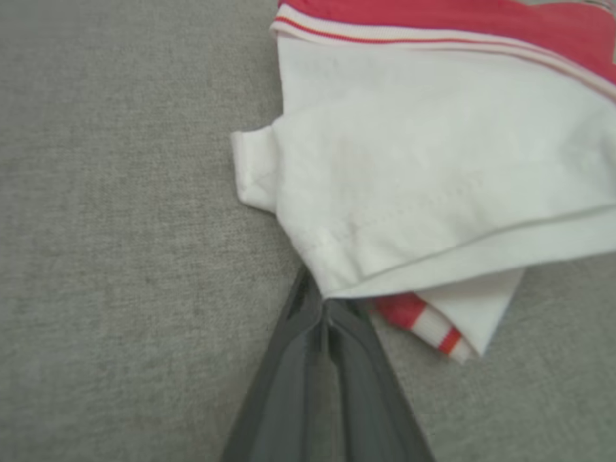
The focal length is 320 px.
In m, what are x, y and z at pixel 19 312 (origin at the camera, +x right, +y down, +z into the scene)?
(-0.076, 0.022, 0.086)

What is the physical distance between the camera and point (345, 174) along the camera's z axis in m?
0.095

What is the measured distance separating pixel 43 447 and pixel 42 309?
34 mm

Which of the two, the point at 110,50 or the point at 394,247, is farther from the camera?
the point at 110,50

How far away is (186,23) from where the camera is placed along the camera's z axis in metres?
0.179

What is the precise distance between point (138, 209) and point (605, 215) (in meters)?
0.129

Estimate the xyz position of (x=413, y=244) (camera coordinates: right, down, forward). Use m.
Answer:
(0.027, 0.003, 0.080)

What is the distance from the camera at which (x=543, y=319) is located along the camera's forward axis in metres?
0.112

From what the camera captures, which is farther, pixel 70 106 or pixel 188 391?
pixel 70 106

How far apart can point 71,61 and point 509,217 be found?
0.181 m

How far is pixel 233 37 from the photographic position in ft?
0.581

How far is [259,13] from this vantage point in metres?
0.201

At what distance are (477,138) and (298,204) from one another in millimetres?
53

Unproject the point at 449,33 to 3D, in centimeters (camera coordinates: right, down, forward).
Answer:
(5.8, -8.1, 12.9)

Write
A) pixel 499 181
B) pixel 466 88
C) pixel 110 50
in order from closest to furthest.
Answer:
pixel 499 181 < pixel 466 88 < pixel 110 50

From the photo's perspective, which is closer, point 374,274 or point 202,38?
point 374,274

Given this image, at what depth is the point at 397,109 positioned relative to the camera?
0.326 ft

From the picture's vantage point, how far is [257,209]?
0.376ft

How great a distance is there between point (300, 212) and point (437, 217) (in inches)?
1.52

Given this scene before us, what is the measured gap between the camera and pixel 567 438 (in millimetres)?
93

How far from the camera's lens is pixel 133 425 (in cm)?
7.8

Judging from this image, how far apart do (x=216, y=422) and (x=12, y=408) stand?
48 mm

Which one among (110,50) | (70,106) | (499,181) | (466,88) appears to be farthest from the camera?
(110,50)
